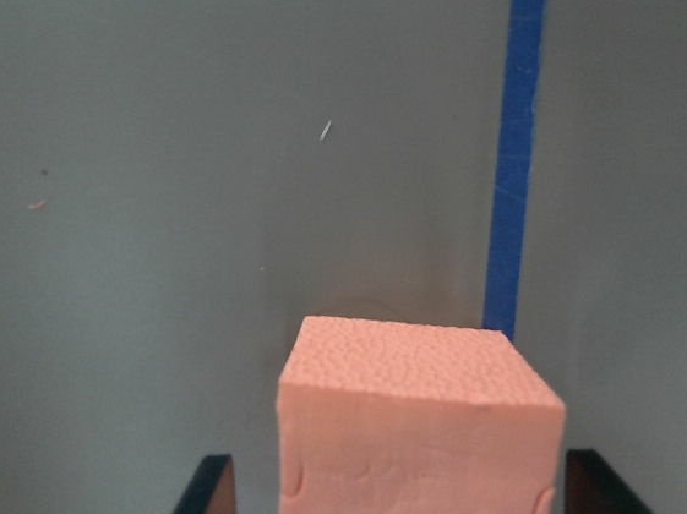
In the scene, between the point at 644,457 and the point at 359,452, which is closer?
the point at 359,452

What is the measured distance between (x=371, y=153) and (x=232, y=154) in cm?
4.1

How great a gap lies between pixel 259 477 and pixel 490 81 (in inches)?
5.53

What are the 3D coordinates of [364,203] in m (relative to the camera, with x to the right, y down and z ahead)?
(0.006, -0.016, 0.168)

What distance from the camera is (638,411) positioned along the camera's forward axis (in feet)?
0.574

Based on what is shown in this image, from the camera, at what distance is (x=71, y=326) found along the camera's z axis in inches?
6.93

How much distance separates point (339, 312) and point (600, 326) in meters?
0.080

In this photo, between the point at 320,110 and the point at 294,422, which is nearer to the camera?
the point at 294,422

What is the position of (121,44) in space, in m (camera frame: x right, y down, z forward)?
(-0.063, -0.061, 0.164)

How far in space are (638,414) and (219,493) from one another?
5.06 inches

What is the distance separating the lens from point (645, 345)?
0.564 feet

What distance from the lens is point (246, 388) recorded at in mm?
177

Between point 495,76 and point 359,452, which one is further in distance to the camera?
point 495,76

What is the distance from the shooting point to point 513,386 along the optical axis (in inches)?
4.77

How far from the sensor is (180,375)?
177 mm

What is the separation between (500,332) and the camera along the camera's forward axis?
171mm

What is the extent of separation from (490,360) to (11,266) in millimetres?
143

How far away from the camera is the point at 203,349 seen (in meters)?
0.176

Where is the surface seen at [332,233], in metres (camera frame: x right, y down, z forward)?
(-0.003, -0.007, 0.170)

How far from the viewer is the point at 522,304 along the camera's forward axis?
171 millimetres

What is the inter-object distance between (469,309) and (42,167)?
134 millimetres
